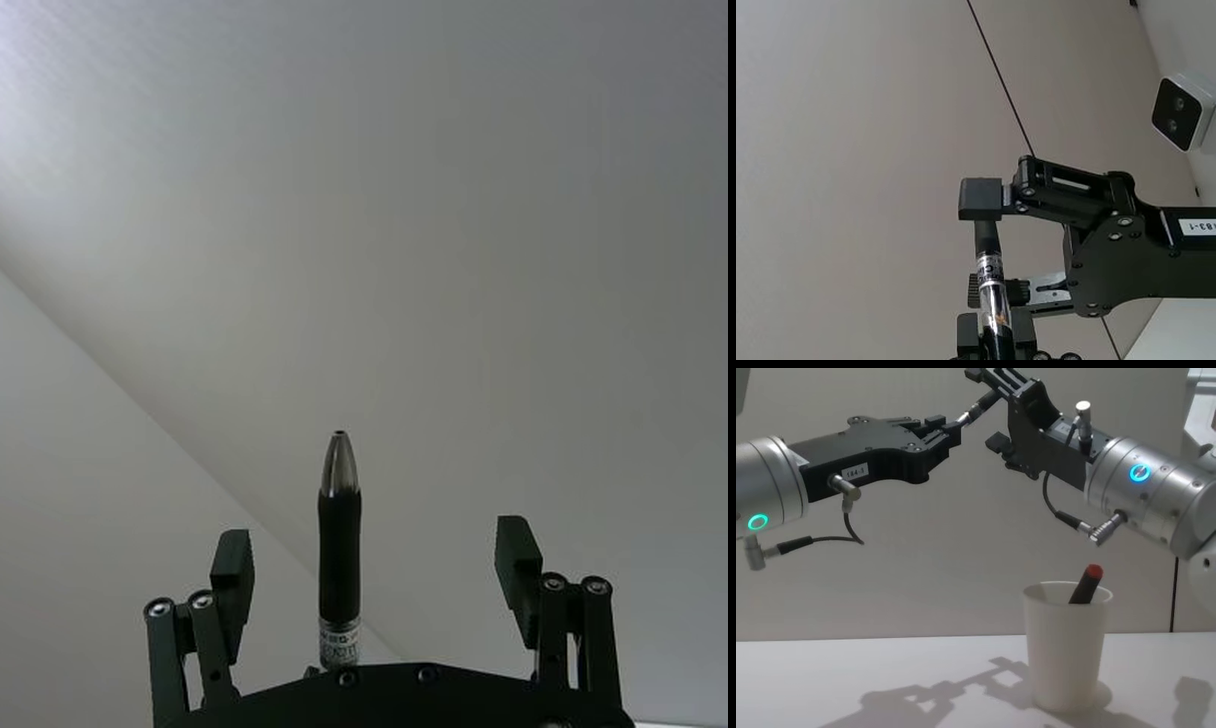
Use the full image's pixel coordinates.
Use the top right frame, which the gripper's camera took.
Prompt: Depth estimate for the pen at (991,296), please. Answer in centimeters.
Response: 16.1 centimeters

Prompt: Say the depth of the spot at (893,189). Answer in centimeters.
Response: 38.7 centimeters

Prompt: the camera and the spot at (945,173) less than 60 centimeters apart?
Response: Yep

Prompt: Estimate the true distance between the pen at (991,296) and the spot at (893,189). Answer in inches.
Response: 9.6 inches

